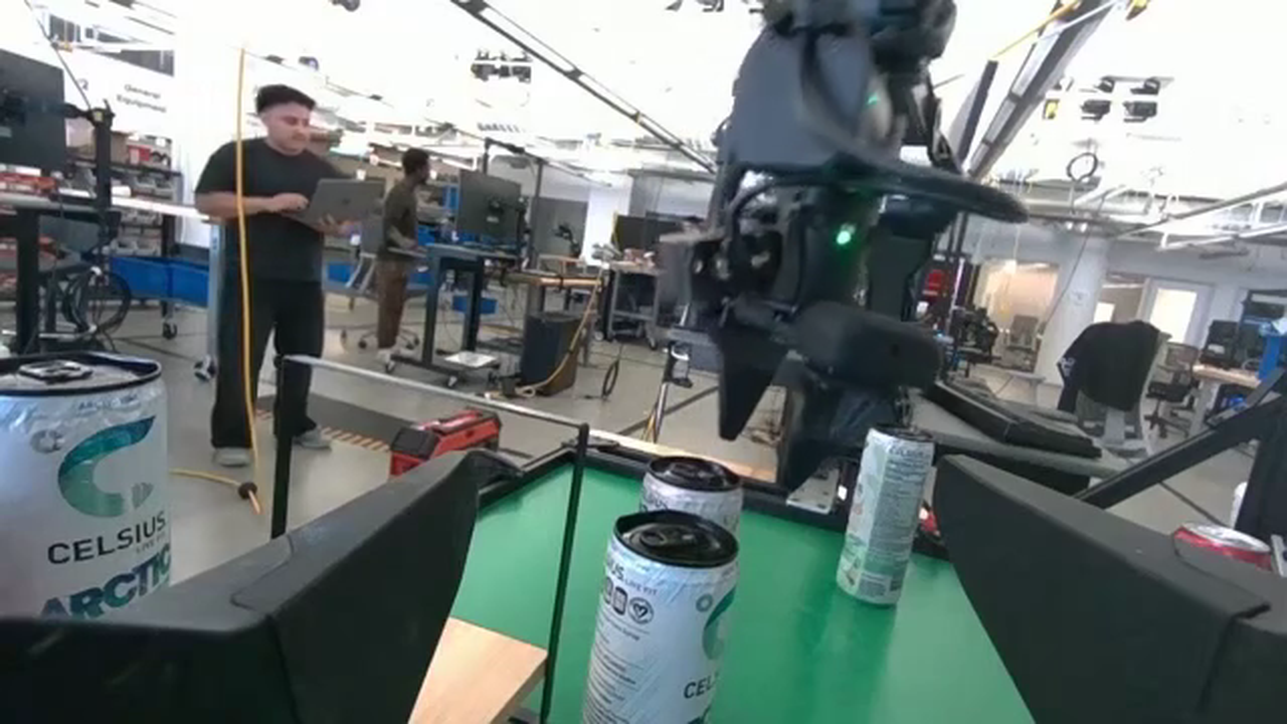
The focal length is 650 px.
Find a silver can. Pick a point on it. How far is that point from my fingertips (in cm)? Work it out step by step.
Where the fingertips would meet: at (709, 483), depth ≈ 11.0 cm
Silver can: at (672, 552), depth ≈ 26.4 cm
Ahead = object depth - fingertip depth = 26.4 - 11.0 = 15.4 cm
Right of the fingertips ≈ 0.0 cm
Down from the fingertips ≈ 5.5 cm
Total distance = √(ahead² + right² + down²) = √(15.4² + 0.0² + 5.5²) = 16.4 cm
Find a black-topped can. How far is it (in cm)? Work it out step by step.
Position in the image: (690, 483)
Opposite edges: (644, 477), (743, 502)
Size in the image = √((743 - 644)² + (502 - 477)²) = 102 px
Real size ≈ 5.7 cm
Depth = focal length × real size / size in the image = 650 × 5.7 / 102 = 36.3 cm
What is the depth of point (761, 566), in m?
0.62
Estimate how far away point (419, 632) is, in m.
0.09
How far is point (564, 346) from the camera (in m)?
4.69
